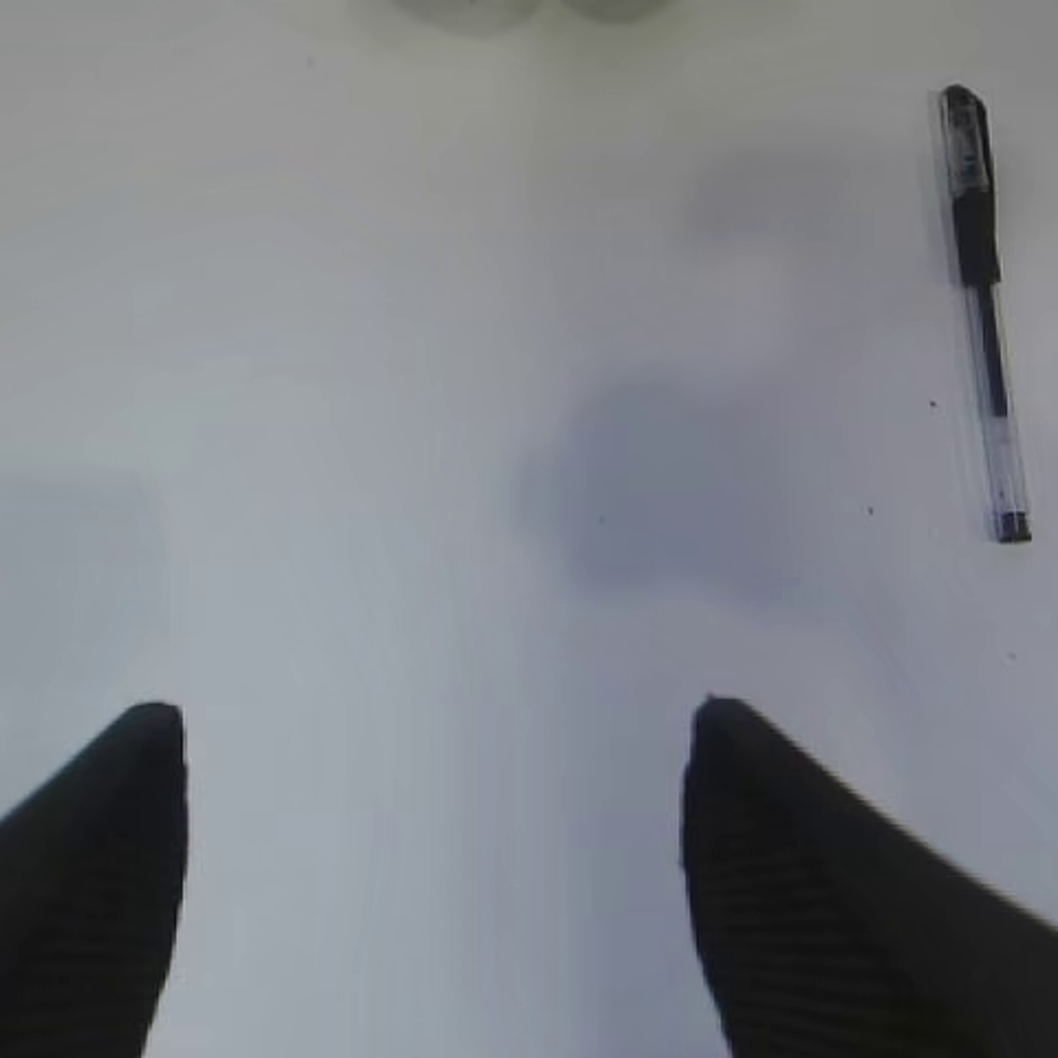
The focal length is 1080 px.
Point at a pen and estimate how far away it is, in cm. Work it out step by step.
Location: (986, 309)
Endpoints: (962, 88), (1009, 544)
Apparent size = √((1009 − 962)² + (544 − 88)²) = 458 px
True size ≈ 15.1 cm
Depth = focal length × true size / apparent size = 1080 × 15.1 / 458 = 35.6 cm
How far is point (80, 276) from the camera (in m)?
0.349
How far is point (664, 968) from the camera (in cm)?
31.0
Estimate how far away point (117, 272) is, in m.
0.350
